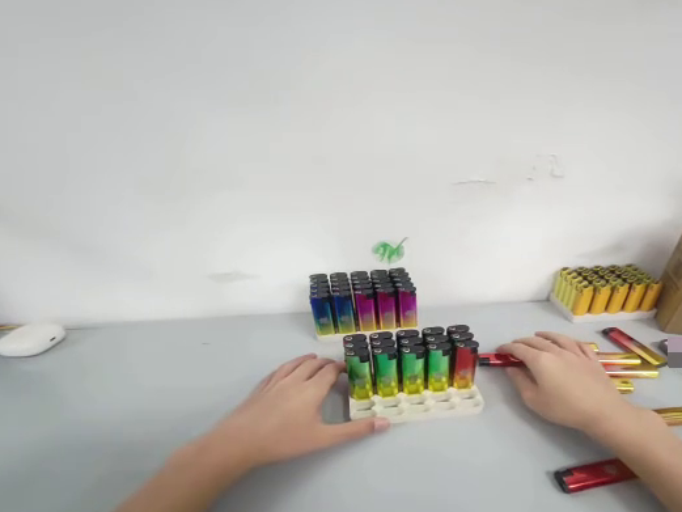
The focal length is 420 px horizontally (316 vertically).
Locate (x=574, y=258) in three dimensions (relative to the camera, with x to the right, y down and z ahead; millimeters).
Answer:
(296, 1, 494)

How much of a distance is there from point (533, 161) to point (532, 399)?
32.4 centimetres

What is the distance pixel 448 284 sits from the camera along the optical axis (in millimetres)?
521

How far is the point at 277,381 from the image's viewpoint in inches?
13.51

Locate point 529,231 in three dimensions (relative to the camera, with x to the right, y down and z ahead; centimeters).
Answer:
(22.6, -4.0, 48.2)

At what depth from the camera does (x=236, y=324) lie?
1.742 ft

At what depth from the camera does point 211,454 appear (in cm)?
26.8

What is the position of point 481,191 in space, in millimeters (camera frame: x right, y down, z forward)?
(157, -94, 465)

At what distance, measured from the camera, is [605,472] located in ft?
0.793

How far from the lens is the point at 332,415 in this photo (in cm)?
36.1

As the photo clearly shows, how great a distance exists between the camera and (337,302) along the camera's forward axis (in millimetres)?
454

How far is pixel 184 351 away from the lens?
49.5 cm

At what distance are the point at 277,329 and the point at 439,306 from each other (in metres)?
0.209

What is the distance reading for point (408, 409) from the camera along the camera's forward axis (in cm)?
33.7
